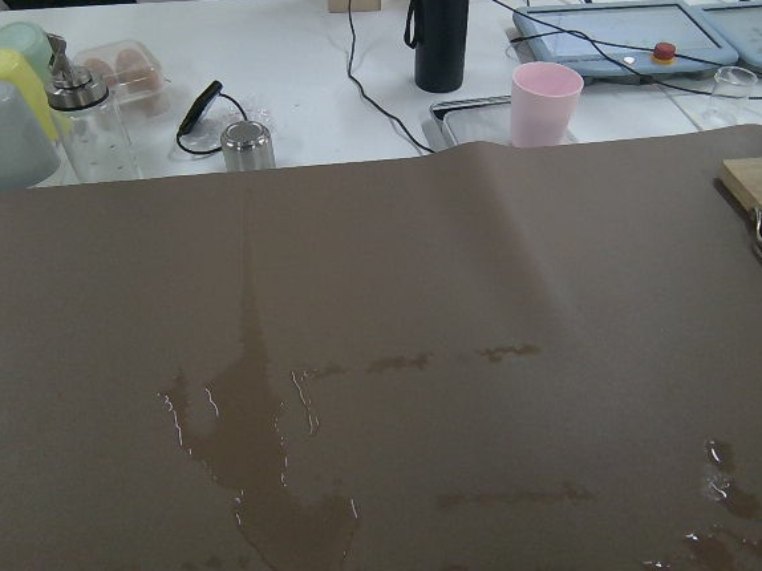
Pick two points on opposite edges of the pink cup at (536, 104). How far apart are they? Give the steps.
Physical span ≈ 6.8 cm
Edges: (511, 104), (576, 104)
Span in pixels = 576 - 511 = 65 px
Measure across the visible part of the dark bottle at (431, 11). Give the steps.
Physical span ≈ 8.0 cm
Edges: (408, 10), (468, 15)
Span in pixels = √((468 - 408)² + (15 - 10)²) = 60 px
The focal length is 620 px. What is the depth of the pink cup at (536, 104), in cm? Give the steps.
Depth = focal length · physical span / span in pixels = 620 · 6.8 / 65 = 64.9 cm
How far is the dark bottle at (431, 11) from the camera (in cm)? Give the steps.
Depth = focal length · physical span / span in pixels = 620 · 8.0 / 60 = 82.7 cm
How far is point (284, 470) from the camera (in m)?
0.359
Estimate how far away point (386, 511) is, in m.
0.342
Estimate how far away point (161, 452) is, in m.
0.366
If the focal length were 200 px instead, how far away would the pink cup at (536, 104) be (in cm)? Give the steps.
Depth = focal length · physical span / span in pixels = 200 · 6.8 / 65 = 20.9 cm
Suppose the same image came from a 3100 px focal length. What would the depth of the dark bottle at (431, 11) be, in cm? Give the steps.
Depth = focal length · physical span / span in pixels = 3100 · 8.0 / 60 = 413.3 cm
